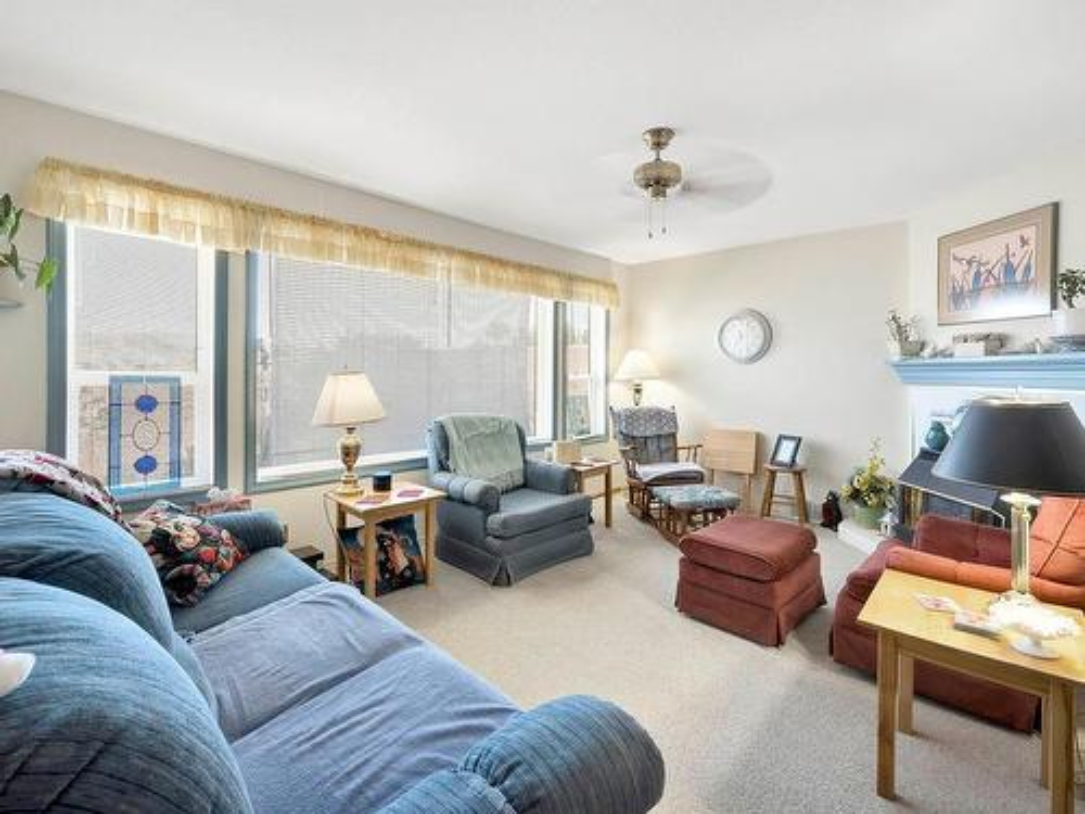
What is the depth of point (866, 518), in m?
3.996
